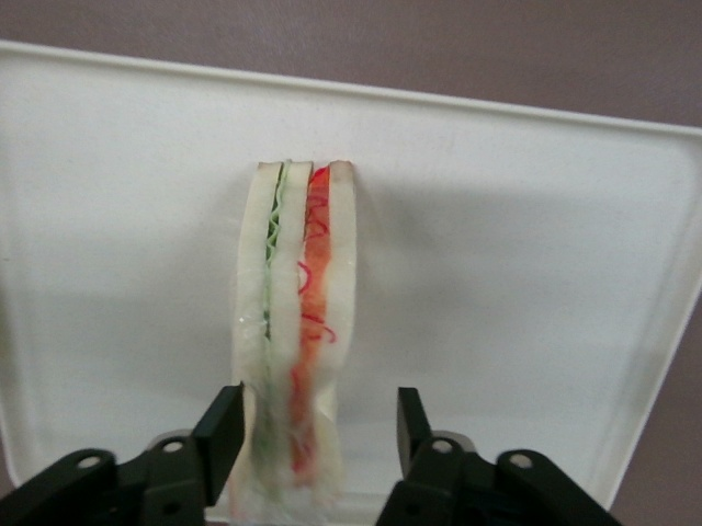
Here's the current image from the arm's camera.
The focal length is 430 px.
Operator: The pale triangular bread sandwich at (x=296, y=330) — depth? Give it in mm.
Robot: 145 mm
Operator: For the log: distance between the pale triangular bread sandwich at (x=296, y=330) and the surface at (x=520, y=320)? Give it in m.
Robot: 0.151 m
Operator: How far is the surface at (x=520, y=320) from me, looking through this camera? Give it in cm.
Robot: 24.3 cm
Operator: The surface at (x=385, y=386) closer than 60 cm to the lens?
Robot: yes
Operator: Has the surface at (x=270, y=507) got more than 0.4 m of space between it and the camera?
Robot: no
